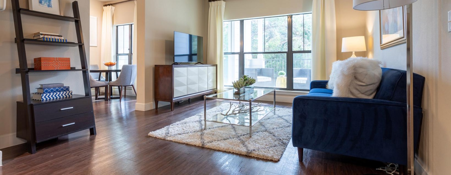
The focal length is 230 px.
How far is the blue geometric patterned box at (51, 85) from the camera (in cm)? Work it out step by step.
Opposite edges: (39, 86), (64, 84)
True size: about 26.4 cm
Size in pixels = sqrt((64 - 39)^2 + (86 - 84)^2) = 25 px
Depth = focal length * true size / size in pixels = 230 * 26.4 / 25 = 242.9 cm
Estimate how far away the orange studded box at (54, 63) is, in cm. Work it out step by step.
Opposite edges: (33, 63), (70, 63)
True size: about 37.9 cm
Size in pixels = 70 - 33 = 37 px
Depth = focal length * true size / size in pixels = 230 * 37.9 / 37 = 235.6 cm
